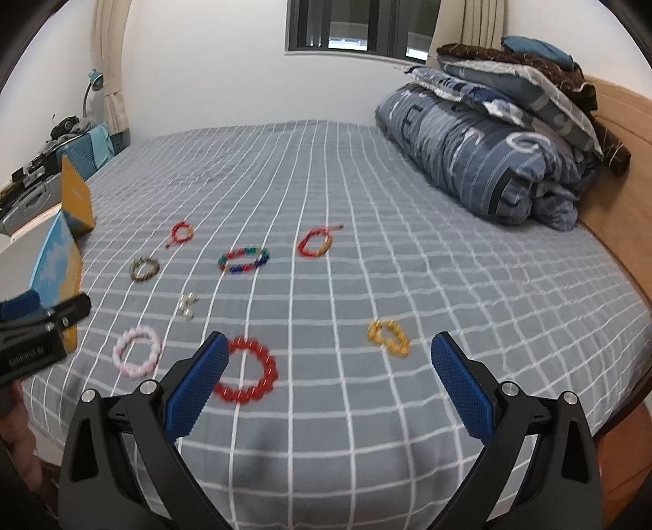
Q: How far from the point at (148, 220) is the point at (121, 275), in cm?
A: 20.3 cm
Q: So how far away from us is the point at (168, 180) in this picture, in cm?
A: 66.2 cm
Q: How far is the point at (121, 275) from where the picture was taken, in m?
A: 0.298 m
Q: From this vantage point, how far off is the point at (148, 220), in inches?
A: 17.6 in
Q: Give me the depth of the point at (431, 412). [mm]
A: 190 mm
